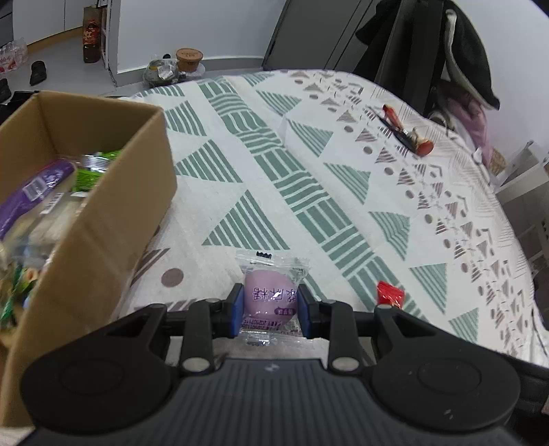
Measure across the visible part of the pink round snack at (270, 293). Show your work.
Real size ≈ 2.8 cm
Opposite edges: (270, 270), (270, 319)
Apparent size = 319 − 270 = 49 px
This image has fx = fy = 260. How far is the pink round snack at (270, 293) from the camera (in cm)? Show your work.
Depth = focal length × real size ÷ apparent size = 260 × 2.8 ÷ 49 = 14.9 cm
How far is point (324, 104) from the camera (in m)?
0.400
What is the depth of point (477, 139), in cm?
55.1
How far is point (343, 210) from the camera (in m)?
0.282
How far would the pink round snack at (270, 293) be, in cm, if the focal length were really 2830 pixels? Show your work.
Depth = focal length × real size ÷ apparent size = 2830 × 2.8 ÷ 49 = 161.7 cm
